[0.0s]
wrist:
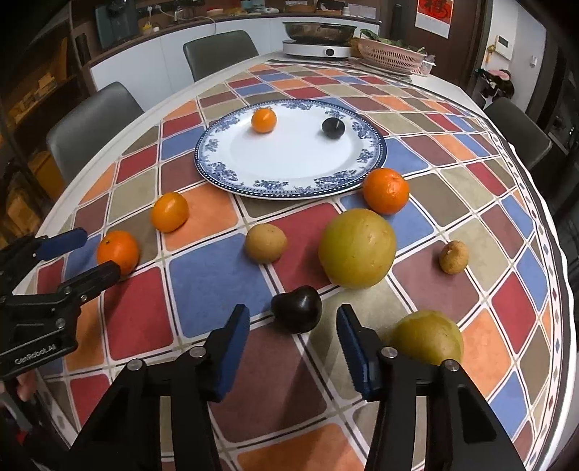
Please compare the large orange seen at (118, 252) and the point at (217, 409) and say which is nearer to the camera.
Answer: the point at (217, 409)
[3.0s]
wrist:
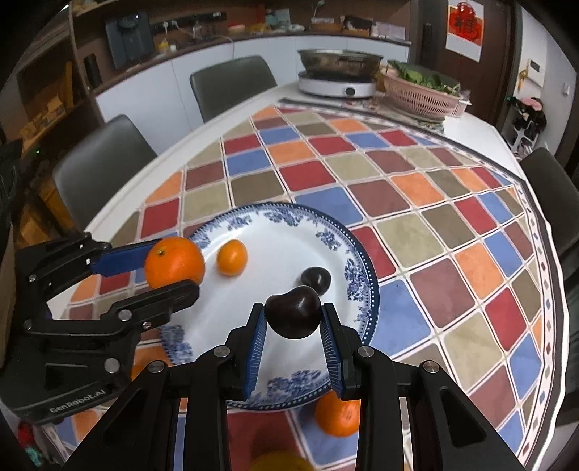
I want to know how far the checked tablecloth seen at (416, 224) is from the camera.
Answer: roughly 25.1 centimeters
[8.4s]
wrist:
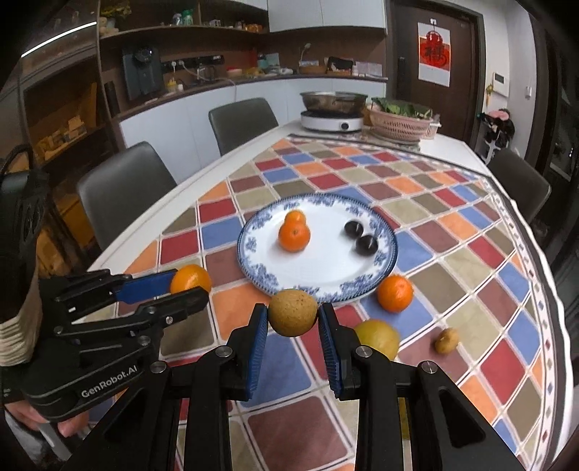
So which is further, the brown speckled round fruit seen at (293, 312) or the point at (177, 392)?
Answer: the brown speckled round fruit seen at (293, 312)
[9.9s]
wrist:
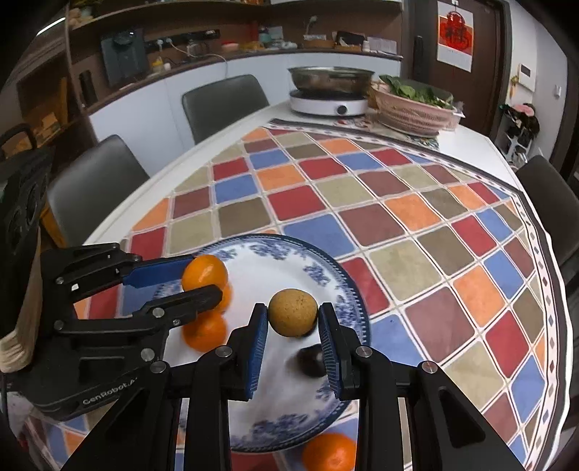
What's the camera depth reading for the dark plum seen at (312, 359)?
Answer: roughly 15.2 centimeters
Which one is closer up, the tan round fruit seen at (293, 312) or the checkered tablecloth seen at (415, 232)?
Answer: the tan round fruit
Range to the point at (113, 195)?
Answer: roughly 56.7 centimeters
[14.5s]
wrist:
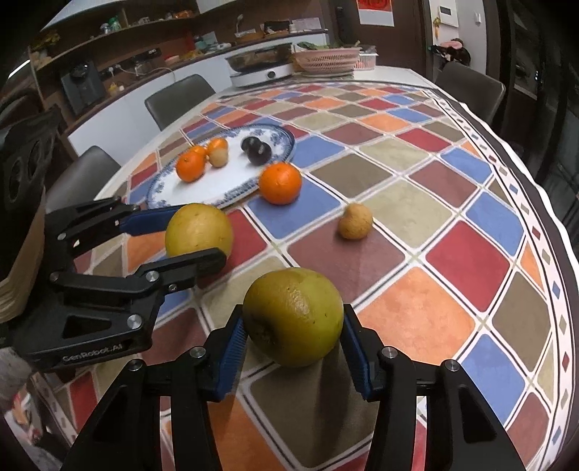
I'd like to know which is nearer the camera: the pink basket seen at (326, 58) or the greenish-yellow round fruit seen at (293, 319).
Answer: the greenish-yellow round fruit
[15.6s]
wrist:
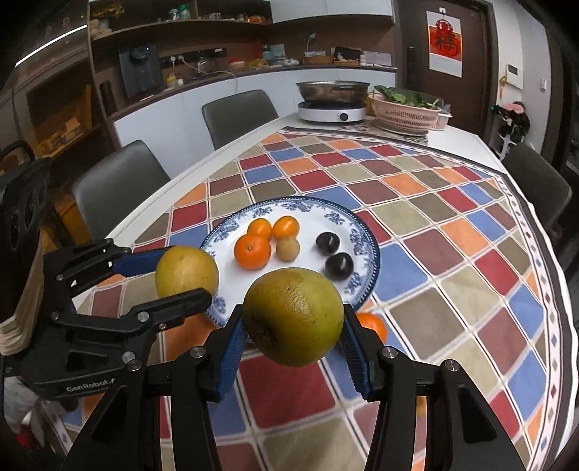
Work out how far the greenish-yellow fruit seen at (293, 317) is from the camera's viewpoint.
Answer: roughly 8.9 centimeters
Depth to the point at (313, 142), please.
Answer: roughly 53.5 centimeters
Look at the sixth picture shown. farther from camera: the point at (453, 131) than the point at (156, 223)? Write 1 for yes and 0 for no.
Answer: 1
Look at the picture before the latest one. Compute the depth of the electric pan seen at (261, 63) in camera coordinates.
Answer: roughly 57.2 centimeters
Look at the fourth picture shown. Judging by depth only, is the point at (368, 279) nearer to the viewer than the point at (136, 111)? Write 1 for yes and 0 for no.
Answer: 1
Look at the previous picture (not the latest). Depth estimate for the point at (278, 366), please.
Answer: roughly 12.3 centimeters
